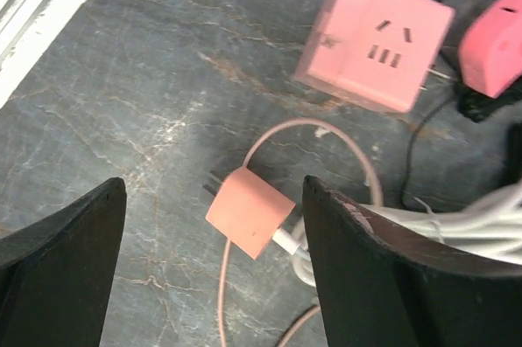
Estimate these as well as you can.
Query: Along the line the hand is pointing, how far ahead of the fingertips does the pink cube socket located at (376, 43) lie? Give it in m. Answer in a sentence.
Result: Depth-wise, along the approach, the pink cube socket located at (376, 43) lies in front of the fingers by 0.083m.
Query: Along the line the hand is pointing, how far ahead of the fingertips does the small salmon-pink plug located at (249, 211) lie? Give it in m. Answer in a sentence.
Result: Depth-wise, along the approach, the small salmon-pink plug located at (249, 211) lies in front of the fingers by 0.033m.
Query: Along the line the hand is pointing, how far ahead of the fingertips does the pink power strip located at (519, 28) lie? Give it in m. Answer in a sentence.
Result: Depth-wise, along the approach, the pink power strip located at (519, 28) lies in front of the fingers by 0.088m.
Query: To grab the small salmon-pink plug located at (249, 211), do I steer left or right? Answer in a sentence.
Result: The small salmon-pink plug located at (249, 211) is positioned to the gripper's right.
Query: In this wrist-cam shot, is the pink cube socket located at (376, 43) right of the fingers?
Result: Yes
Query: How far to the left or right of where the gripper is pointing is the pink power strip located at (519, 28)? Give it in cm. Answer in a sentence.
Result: To line the gripper up with the pink power strip located at (519, 28), it needs to move 16.0cm right.
